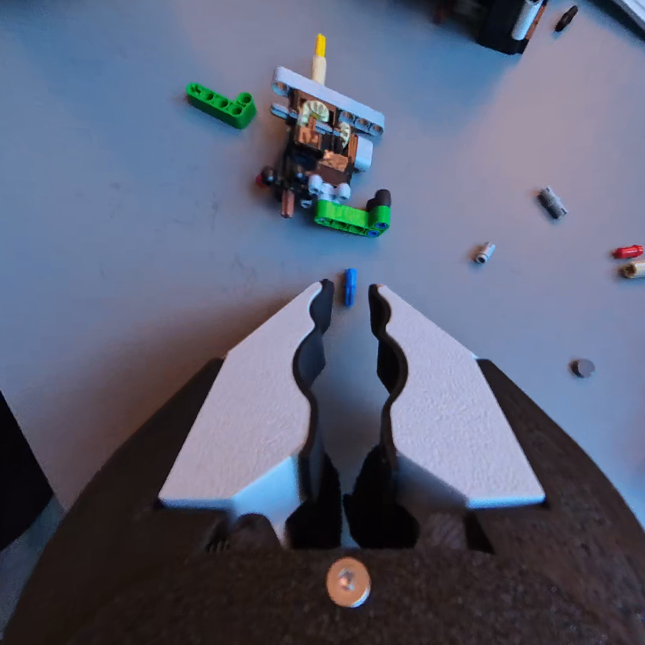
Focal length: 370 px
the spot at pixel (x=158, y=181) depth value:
0.18 meters
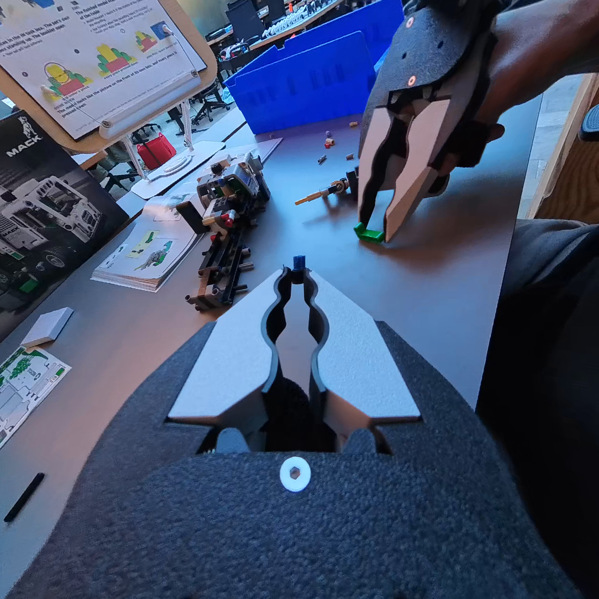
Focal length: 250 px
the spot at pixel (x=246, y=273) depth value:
0.28 meters
